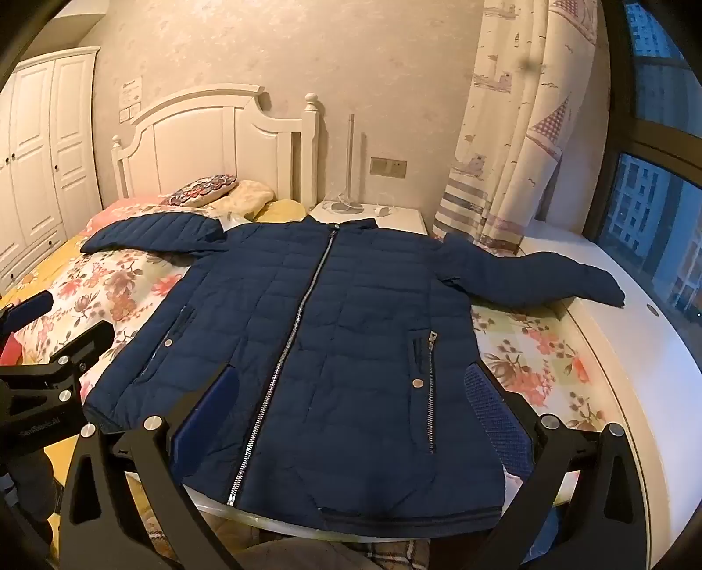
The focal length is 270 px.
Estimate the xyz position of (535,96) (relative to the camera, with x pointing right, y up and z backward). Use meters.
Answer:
(0.415, 0.443, -0.387)

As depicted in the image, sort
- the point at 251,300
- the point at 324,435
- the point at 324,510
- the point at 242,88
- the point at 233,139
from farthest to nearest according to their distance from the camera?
the point at 233,139 → the point at 242,88 → the point at 251,300 → the point at 324,435 → the point at 324,510

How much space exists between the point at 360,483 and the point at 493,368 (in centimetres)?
24.4

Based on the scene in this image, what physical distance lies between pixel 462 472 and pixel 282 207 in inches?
47.83

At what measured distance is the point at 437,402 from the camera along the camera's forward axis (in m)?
0.272

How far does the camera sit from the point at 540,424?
0.062 m

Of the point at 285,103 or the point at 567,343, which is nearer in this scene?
the point at 567,343

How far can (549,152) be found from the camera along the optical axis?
1.413 ft

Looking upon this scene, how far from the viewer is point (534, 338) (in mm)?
382

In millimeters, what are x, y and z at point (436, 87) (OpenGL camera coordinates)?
(379, 916, -927)

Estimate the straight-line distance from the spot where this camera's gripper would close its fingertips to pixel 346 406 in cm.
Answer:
15.6

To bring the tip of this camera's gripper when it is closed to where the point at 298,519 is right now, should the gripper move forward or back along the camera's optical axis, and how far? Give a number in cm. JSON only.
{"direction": "forward", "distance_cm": 3.0}

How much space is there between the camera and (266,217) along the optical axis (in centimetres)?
112.7

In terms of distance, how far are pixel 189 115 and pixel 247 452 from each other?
159.0cm

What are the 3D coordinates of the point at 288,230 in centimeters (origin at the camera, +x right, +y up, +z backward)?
(-14.8, 14.2, -60.9)

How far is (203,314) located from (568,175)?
1068mm

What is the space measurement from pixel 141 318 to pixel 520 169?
831 millimetres

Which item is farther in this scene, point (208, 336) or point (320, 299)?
point (320, 299)

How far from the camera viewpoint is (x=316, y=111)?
102.4cm

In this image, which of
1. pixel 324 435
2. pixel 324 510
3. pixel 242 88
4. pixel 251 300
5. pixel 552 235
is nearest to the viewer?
pixel 324 510

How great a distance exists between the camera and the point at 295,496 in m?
0.175

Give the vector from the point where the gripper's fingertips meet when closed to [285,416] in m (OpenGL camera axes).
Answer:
(-0.068, -0.088, -0.115)

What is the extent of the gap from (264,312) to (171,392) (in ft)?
0.577

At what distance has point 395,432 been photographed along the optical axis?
0.783ft

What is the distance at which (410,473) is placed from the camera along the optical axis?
20.1 cm

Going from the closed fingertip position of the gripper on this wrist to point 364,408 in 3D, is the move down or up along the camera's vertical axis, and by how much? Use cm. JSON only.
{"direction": "down", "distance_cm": 8.4}

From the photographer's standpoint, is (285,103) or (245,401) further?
(285,103)
